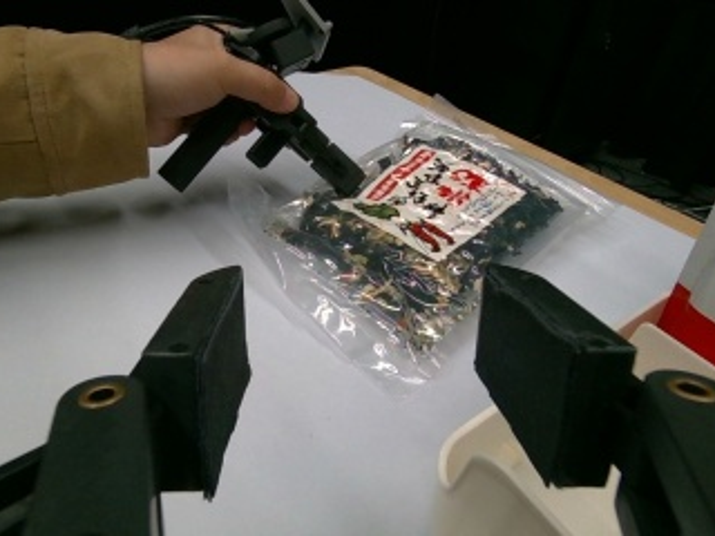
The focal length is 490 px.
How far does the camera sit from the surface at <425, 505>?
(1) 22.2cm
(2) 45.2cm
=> 1
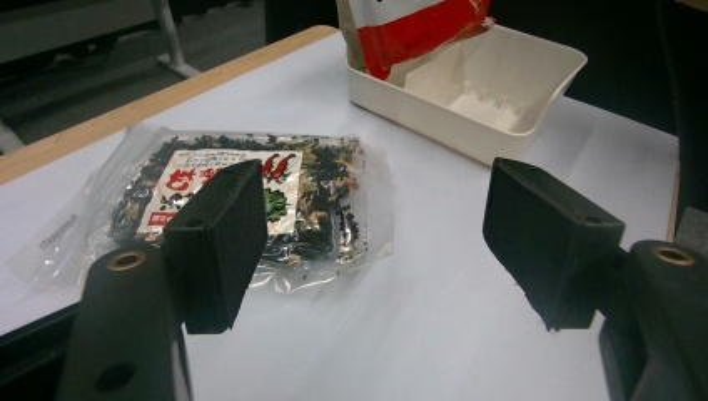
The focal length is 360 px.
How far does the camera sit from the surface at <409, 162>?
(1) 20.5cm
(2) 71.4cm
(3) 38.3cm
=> 3
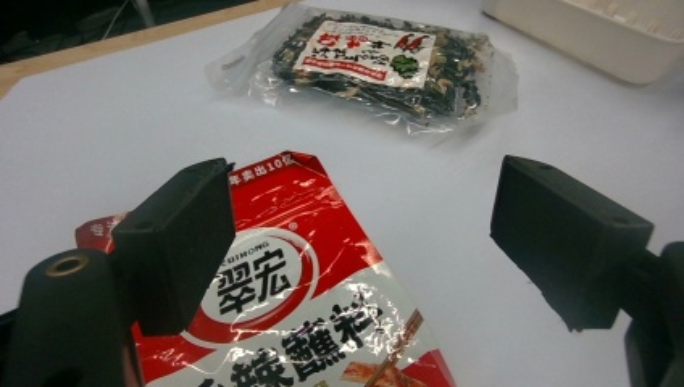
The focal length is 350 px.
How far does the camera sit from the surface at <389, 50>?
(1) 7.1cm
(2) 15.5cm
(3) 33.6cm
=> 3
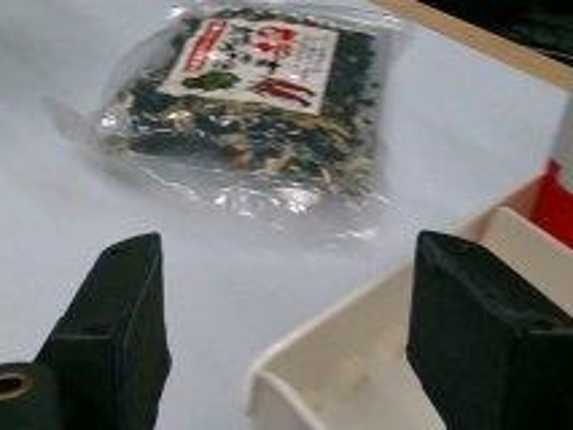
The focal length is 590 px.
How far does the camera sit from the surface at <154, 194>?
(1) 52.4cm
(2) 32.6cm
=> 2
